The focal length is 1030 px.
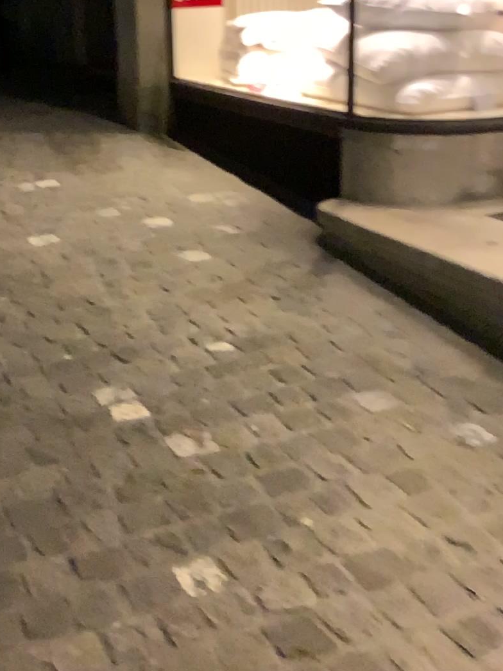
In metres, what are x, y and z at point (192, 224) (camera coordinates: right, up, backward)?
(-0.23, 0.42, -3.92)

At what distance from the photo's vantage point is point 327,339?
290 cm

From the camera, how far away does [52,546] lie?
2012mm

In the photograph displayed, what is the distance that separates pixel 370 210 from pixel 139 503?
5.98 feet

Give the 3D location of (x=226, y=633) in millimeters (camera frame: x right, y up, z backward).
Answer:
(-44, -514, -1792)

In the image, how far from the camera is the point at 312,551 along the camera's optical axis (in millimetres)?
2004

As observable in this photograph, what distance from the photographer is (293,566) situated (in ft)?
6.44

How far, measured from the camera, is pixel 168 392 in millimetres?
2601

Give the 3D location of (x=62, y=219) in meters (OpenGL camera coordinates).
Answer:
(-0.74, 0.45, -3.98)

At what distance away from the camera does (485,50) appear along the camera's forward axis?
3.70m

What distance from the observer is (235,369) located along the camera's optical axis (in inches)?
107

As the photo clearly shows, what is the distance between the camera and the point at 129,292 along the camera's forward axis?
3254mm

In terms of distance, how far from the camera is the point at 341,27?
413 centimetres
